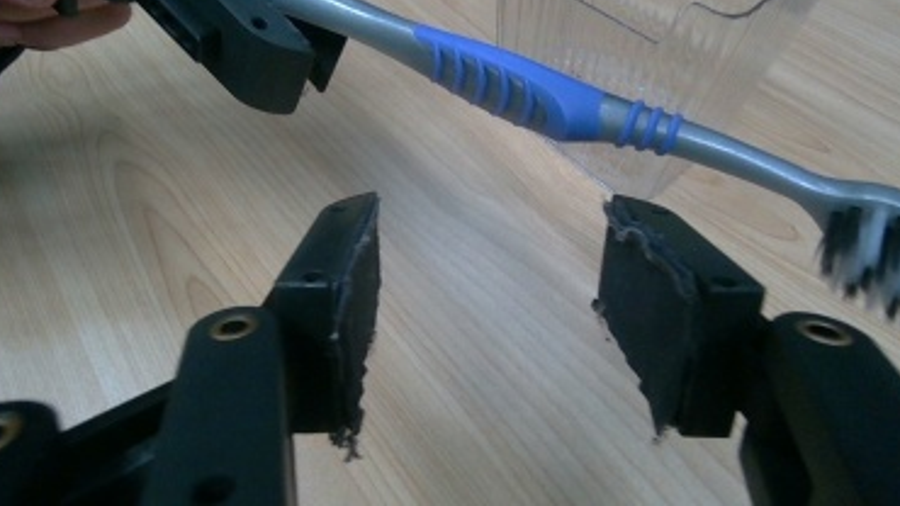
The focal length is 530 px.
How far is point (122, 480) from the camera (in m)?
0.061
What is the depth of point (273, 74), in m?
0.111
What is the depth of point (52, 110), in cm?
29.5
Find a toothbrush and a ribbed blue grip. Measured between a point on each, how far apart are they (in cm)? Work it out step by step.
Toothbrush: at (889, 232), depth ≈ 7.6 cm
Ribbed blue grip: at (509, 86), depth ≈ 9.2 cm
Offset in the image plane ≈ 5.9 cm
Depth offset = 9.2 − 7.6 = 1.6 cm
Distance = √(offset in the image plane² + depth offset²) = √(5.9² + 1.6²) = 6.1 cm
